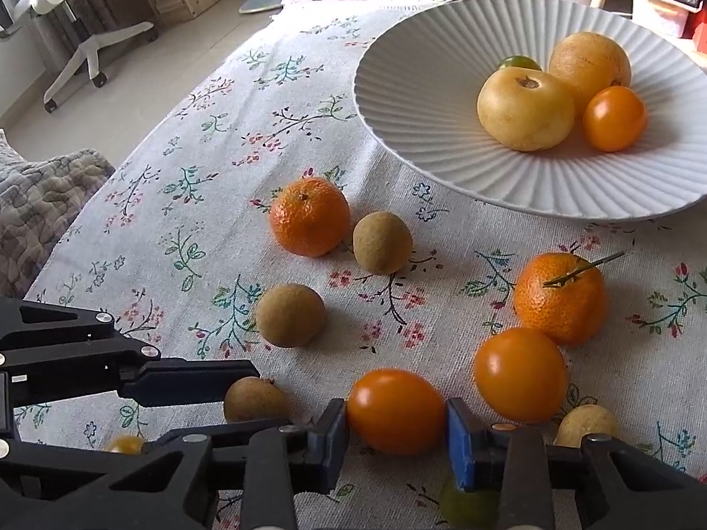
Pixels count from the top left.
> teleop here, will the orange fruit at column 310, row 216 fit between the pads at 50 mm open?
Yes.
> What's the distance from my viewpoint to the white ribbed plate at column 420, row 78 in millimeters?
About 224 mm.
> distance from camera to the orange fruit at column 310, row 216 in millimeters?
About 185 mm.
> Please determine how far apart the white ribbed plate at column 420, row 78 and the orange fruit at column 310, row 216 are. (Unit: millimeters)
About 112 mm.
